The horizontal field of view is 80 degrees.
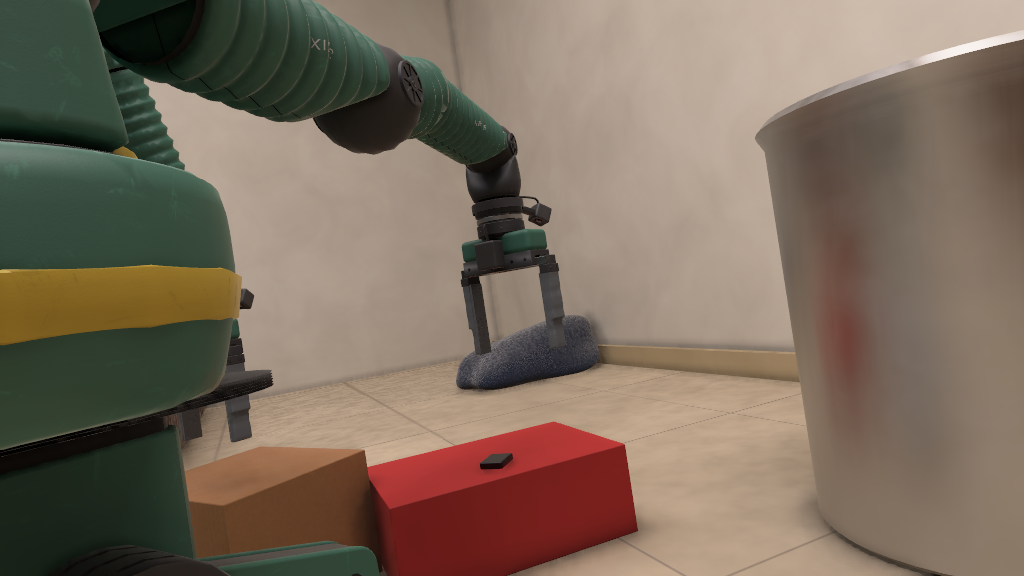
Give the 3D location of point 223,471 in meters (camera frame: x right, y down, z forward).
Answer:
(-0.419, 0.267, 0.892)

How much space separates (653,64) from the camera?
2211mm

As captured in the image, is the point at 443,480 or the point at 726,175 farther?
the point at 726,175

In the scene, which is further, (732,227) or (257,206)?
(257,206)

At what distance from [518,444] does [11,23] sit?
88.3cm

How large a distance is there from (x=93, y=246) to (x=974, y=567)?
0.814 metres

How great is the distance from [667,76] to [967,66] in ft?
5.371

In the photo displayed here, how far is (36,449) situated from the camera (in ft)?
0.988

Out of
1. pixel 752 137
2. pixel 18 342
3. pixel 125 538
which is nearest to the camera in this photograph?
pixel 18 342

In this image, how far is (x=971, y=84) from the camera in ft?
1.989

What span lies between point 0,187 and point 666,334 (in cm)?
231.5

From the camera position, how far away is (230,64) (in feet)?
1.137

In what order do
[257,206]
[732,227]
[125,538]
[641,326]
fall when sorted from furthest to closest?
1. [257,206]
2. [641,326]
3. [732,227]
4. [125,538]

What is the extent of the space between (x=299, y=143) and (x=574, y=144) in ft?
5.620

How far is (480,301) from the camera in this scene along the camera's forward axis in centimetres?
85.8

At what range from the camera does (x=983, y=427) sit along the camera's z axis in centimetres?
62.2

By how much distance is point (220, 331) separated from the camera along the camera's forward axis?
9.63 inches

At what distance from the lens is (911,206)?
64.4 cm

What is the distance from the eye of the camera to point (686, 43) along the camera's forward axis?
6.705ft

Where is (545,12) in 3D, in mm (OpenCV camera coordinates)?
(156, -1284, 2863)

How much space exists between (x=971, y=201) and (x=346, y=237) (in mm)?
3350

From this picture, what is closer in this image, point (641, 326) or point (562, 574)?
point (562, 574)

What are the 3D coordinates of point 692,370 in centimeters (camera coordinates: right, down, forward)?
(63.6, 29.1, 216.6)
